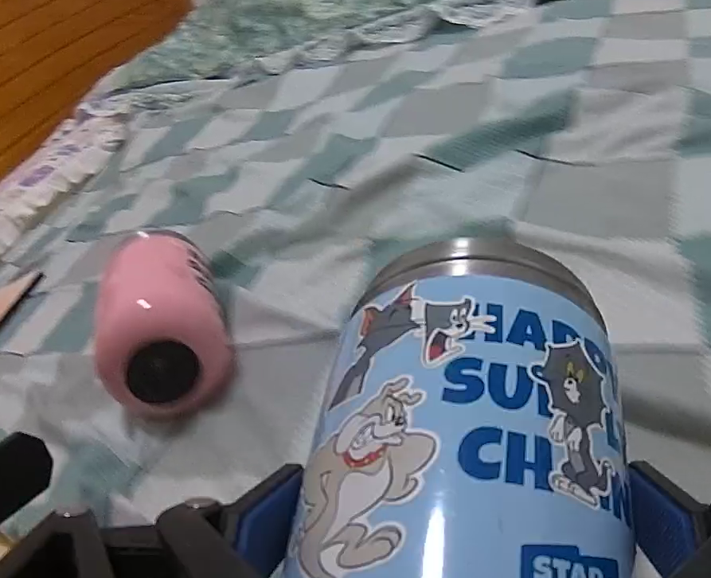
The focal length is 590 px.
Query: What's the camera depth reading for pixel <373, 111>?
Result: Around 0.618 m.
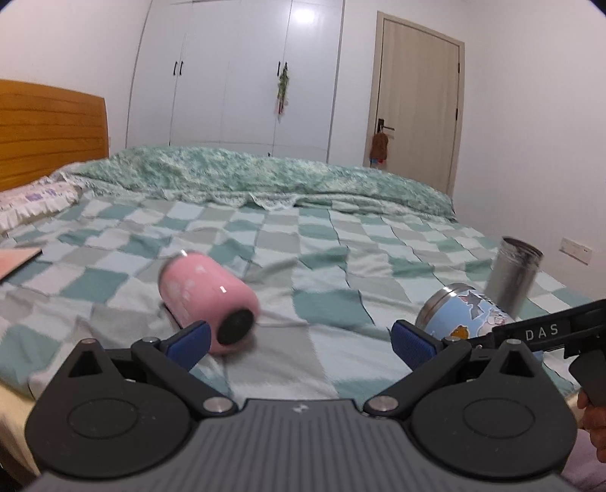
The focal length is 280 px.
Query: What's the camera depth reading for pixel <205, 105>?
Result: Around 1.899 m.
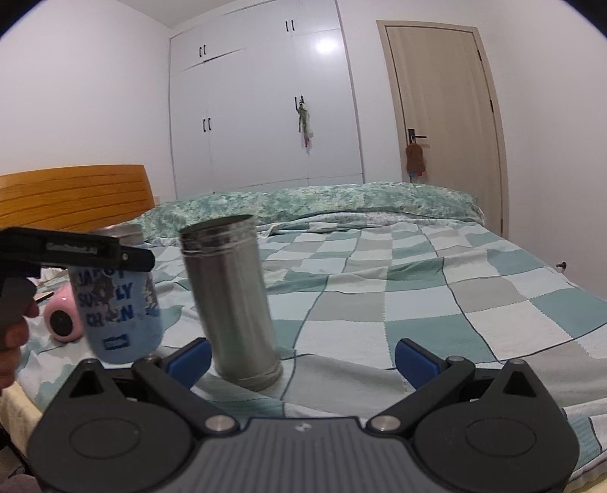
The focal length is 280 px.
Query: What's the camera depth reading for pixel <454, 131>?
Result: Around 1.747 m.
